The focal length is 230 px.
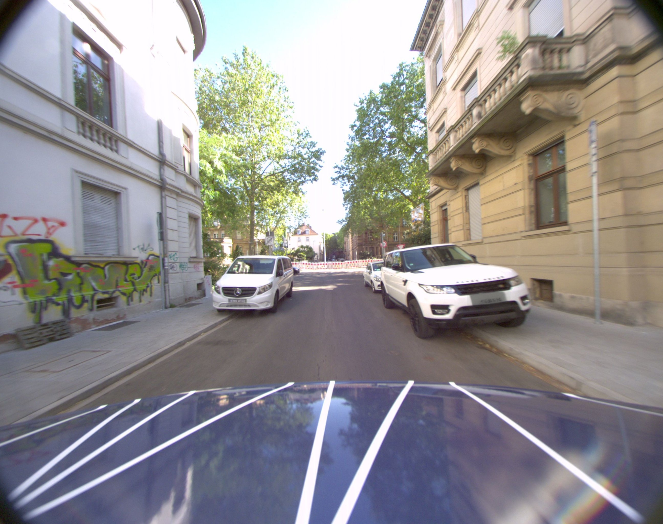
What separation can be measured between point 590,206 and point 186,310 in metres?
11.4

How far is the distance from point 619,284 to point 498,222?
349cm

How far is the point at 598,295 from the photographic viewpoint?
4372 mm

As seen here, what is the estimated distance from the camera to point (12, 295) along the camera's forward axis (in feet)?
14.3

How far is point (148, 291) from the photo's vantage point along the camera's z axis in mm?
7449

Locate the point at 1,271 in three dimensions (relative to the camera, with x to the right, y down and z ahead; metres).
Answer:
(-6.03, 0.12, 4.24)

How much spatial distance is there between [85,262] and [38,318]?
1.37 meters

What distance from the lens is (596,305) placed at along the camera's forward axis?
4.19m

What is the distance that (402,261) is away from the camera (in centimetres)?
582

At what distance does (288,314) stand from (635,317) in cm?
765

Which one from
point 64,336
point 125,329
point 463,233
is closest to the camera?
point 64,336

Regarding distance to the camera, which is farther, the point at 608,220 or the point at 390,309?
the point at 390,309

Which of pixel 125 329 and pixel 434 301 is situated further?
pixel 125 329

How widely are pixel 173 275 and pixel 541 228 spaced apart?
11638mm

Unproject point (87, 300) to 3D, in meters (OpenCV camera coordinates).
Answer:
(-5.92, 0.86, 5.61)

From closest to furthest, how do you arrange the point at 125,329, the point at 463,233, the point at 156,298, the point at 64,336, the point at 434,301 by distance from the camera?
the point at 434,301 → the point at 64,336 → the point at 125,329 → the point at 156,298 → the point at 463,233

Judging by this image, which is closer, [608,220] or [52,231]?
[608,220]

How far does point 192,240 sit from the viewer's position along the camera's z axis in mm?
10356

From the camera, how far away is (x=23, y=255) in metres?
4.53

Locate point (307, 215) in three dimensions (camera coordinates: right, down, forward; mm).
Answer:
(-4819, -9488, 45128)

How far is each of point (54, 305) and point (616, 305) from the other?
435 inches

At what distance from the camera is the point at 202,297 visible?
407 inches

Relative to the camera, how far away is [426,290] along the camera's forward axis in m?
4.17
